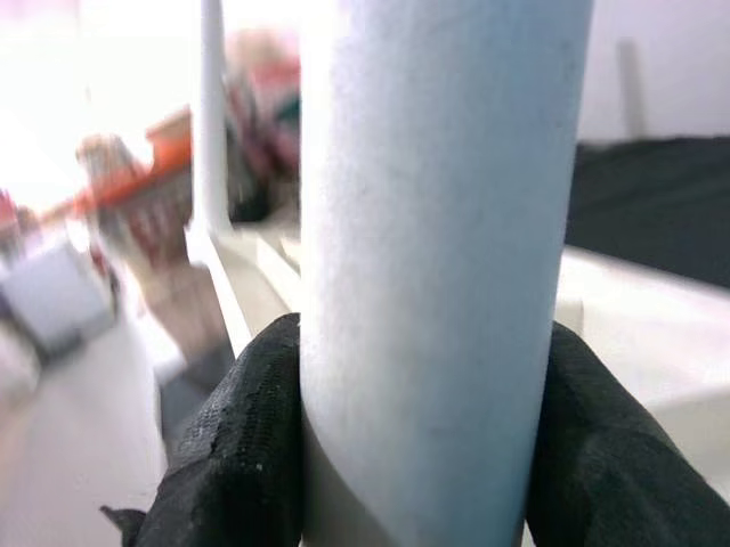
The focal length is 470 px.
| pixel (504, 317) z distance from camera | 0.06 m. |
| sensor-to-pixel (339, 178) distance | 0.06 m. |
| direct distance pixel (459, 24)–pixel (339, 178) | 0.02 m. |
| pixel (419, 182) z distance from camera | 0.05 m. |
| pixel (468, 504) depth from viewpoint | 0.06 m. |
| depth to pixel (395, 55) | 0.05 m. |
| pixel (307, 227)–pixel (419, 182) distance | 0.02 m. |
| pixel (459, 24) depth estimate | 0.05 m. |
